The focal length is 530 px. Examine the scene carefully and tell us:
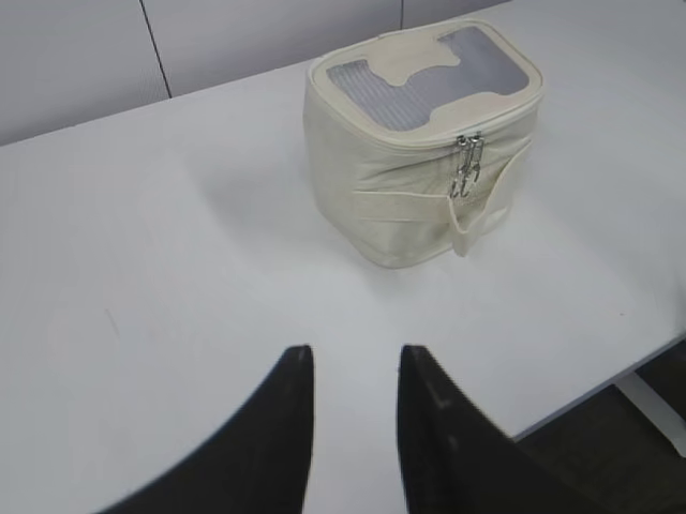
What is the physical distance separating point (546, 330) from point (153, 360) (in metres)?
0.31

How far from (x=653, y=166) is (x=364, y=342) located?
36.8 centimetres

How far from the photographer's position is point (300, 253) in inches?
19.00

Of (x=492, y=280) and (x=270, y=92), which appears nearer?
(x=492, y=280)

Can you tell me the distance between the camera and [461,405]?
9.0 cm

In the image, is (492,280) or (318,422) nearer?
(318,422)

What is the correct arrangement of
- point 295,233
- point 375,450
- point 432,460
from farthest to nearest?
point 295,233 > point 375,450 > point 432,460

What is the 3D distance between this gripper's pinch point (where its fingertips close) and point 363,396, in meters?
0.27

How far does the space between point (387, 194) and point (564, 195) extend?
21.5 centimetres

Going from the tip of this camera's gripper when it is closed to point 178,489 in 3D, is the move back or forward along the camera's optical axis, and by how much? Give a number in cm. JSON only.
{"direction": "back", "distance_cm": 5.4}

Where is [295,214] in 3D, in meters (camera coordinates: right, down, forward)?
(-0.047, -0.025, 0.520)

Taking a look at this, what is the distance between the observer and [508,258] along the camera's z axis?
469 mm

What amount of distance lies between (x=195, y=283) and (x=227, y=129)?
24.2 centimetres

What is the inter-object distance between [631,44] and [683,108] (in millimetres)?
158

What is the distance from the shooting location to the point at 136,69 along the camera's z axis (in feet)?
2.21

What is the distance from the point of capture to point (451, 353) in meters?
0.40

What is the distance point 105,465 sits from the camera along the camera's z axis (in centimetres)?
35.3

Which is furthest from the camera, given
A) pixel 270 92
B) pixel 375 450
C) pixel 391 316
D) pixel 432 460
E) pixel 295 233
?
pixel 270 92

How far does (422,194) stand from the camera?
42.0 centimetres

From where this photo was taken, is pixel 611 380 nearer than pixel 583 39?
Yes

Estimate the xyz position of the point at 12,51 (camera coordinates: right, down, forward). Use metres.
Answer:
(-0.370, -0.210, 0.595)

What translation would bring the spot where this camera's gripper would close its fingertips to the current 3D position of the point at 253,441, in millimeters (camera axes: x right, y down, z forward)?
(-16, -5, -42)

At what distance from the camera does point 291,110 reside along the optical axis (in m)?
0.66

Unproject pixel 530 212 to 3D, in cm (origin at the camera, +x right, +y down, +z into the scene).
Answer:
(18.0, -2.6, 51.0)

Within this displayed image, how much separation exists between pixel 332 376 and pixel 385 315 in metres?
0.07

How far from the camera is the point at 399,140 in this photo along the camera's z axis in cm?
37.9

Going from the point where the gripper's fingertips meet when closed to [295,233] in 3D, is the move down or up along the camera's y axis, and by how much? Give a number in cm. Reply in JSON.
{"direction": "up", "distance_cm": 4.1}
